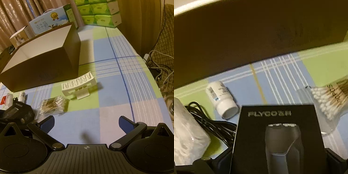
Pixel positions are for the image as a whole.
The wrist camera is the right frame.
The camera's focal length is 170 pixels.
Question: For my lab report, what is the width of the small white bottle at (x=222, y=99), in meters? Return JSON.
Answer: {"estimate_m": 0.026}

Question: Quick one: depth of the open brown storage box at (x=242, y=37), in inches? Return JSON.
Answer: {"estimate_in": 8.0}

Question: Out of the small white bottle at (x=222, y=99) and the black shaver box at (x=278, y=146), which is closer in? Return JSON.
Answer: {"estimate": "black shaver box"}

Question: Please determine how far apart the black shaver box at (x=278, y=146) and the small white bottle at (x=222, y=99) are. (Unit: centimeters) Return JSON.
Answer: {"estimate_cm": 10.4}

